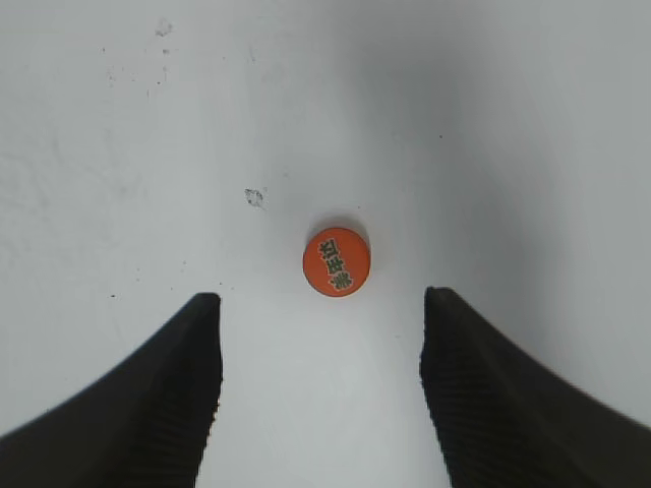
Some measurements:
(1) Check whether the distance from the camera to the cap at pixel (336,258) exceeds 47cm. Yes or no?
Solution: No
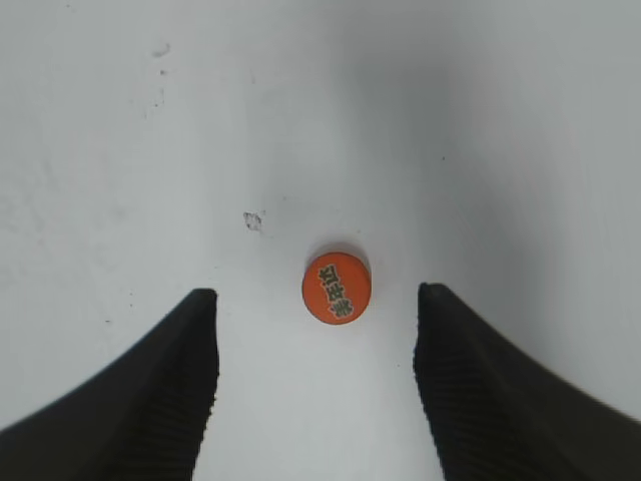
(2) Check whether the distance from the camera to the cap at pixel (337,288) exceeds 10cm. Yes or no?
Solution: Yes
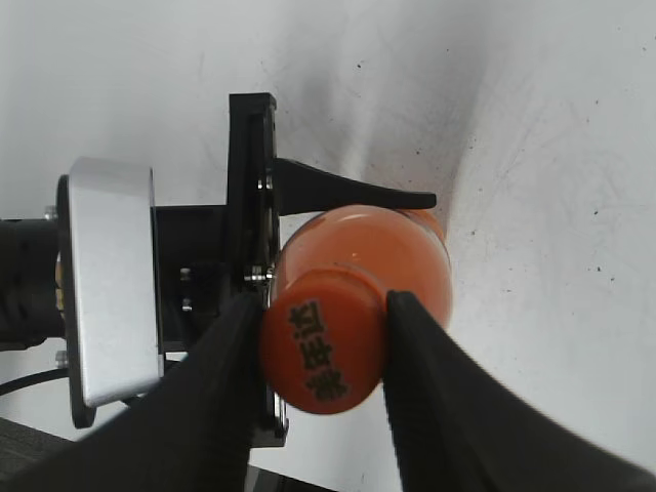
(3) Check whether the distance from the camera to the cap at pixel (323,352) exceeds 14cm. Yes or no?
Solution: No
